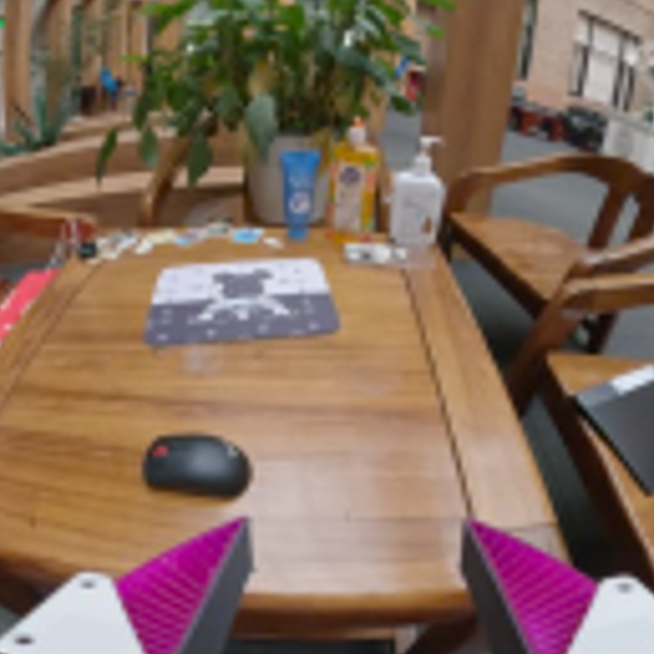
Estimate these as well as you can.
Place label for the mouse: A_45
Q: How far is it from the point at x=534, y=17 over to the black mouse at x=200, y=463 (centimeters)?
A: 800.5
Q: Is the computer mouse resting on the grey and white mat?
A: No, the mouse is on the bare wood of the table.
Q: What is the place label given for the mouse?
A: A_45
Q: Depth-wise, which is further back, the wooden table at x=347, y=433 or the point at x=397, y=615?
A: wooden table at x=347, y=433
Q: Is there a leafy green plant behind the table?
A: Yes, there is.
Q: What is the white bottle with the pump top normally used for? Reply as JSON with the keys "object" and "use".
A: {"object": "white pump bottle", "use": "dispensing liquid such as soap or lotion"}
